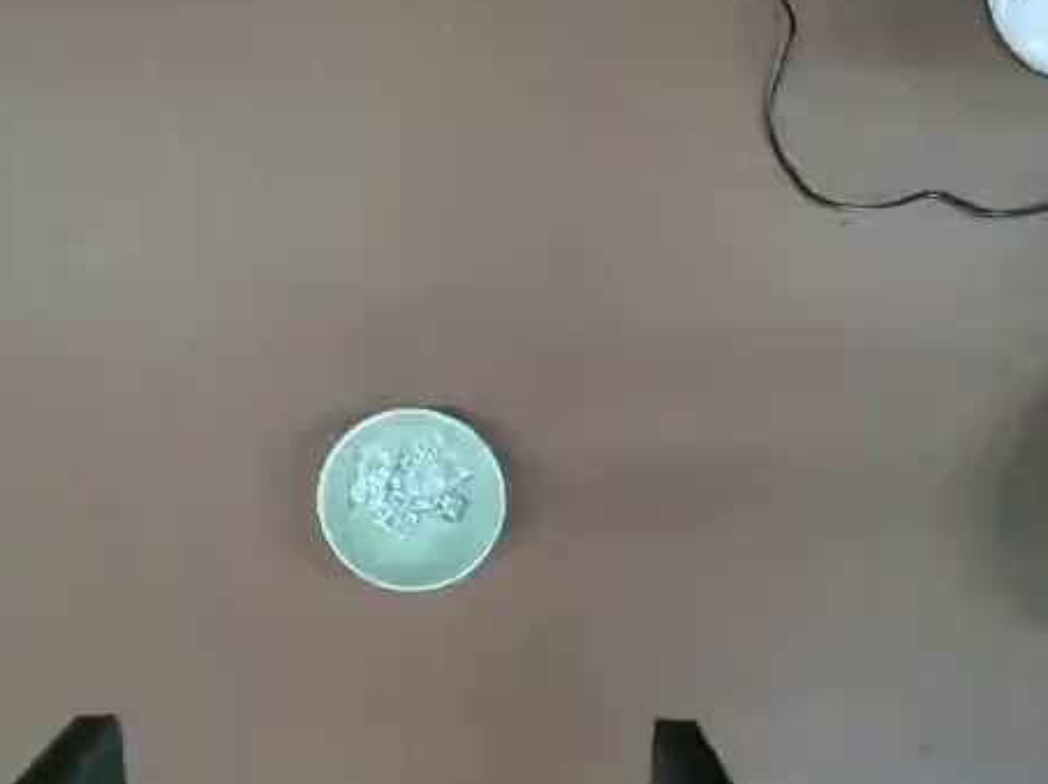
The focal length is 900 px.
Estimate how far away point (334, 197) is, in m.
0.59
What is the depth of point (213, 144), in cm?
58.6
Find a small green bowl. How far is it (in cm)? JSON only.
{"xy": [399, 556], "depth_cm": 60.3}
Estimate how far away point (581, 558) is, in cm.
63.8
